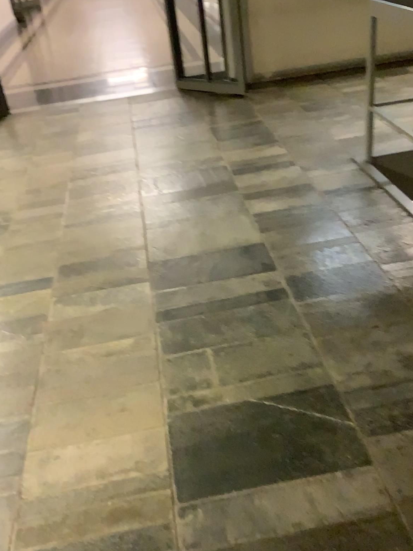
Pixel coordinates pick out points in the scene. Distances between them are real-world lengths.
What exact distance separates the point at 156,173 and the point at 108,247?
0.99 metres

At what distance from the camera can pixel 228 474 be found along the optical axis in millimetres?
1649

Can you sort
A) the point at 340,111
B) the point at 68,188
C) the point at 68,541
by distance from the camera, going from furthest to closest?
the point at 340,111, the point at 68,188, the point at 68,541

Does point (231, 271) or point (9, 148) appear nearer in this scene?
point (231, 271)

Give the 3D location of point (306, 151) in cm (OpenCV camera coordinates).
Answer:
(67, -83, 383)

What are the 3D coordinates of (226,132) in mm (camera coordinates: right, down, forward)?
(150, -1084, 4346)

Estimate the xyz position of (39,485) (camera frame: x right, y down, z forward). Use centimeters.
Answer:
(-50, 63, 170)

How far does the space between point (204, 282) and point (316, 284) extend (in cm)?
50

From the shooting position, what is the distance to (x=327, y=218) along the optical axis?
116 inches

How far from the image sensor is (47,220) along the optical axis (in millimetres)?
3341

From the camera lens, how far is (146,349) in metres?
2.20

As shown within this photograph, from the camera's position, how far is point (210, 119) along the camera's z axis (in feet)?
15.4

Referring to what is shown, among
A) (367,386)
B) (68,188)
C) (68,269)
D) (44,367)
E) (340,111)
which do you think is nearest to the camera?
(367,386)

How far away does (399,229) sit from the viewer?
2.75 metres

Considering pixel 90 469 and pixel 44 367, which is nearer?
pixel 90 469

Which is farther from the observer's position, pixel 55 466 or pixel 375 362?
pixel 375 362

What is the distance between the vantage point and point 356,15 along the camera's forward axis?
497 cm

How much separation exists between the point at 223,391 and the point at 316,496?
0.52 meters

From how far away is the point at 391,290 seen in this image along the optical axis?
233cm

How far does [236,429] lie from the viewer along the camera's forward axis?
5.89 ft

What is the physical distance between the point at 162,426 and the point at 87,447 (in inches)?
9.7

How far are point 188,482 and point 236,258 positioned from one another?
128cm

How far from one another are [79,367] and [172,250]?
0.90 metres
